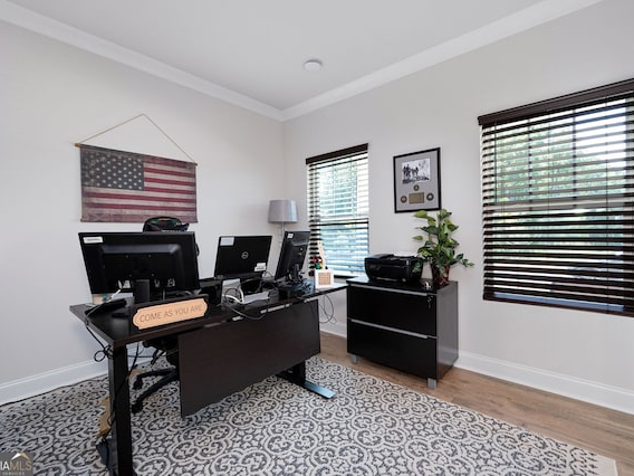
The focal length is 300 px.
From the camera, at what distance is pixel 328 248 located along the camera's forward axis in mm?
3808

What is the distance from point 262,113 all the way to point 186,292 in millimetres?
2877

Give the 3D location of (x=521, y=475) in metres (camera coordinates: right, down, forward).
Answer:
(1.02, 1.18, 1.50)

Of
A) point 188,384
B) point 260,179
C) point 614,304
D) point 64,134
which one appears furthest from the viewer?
point 260,179

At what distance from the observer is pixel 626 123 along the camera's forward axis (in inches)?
78.5

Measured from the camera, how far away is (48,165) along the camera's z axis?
242cm

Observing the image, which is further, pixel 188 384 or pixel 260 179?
pixel 260 179

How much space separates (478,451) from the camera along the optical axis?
1668mm

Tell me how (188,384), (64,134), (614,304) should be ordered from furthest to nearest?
(64,134) → (614,304) → (188,384)

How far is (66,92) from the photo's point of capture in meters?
2.50

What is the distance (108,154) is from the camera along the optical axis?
270 cm

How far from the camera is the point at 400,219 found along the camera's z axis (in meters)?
3.09

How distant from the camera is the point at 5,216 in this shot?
2244 mm

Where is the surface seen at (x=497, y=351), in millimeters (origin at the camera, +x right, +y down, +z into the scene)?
(1496, 938, 2511)

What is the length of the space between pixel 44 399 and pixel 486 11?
14.5ft

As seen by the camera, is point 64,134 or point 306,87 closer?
point 64,134

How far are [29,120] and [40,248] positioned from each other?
99cm

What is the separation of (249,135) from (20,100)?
2064 millimetres

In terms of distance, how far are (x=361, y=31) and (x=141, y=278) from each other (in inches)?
98.3

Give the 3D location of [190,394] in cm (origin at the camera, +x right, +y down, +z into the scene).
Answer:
(-72, 89, 173)

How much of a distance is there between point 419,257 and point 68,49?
3404mm

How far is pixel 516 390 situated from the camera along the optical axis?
2.29 meters
